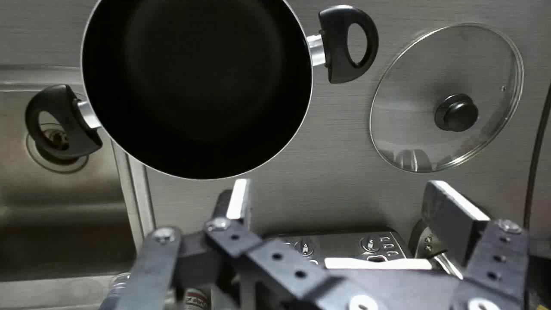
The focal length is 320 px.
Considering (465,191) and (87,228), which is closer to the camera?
(465,191)

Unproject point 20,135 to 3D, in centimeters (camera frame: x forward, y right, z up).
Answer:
(62.4, -50.4, 4.1)

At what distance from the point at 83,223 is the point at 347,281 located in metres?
0.825

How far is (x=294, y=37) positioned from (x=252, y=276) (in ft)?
1.039

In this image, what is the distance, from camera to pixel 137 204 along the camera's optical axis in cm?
52.8

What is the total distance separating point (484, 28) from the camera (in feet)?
1.496

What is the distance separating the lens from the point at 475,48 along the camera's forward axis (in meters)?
0.469

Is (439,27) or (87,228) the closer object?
(439,27)

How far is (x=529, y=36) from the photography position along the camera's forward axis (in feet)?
1.538

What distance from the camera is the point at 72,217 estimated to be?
73.2 centimetres

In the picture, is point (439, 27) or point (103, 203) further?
point (103, 203)

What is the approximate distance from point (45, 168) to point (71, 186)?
0.198 feet

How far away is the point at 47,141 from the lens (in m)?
0.357

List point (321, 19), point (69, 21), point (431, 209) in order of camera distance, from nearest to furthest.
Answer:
point (431, 209), point (321, 19), point (69, 21)

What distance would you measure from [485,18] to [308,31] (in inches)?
10.04

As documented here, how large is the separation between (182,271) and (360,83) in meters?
0.428

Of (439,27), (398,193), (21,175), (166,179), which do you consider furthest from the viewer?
(21,175)

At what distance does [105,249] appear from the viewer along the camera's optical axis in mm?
660

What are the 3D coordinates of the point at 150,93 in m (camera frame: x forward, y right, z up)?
(0.429, -0.171, 0.086)

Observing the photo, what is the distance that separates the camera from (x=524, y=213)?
2.171ft

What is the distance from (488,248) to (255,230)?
0.524 meters

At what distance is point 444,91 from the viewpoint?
0.499 meters

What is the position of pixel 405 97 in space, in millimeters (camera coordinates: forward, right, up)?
(497, 204, 93)
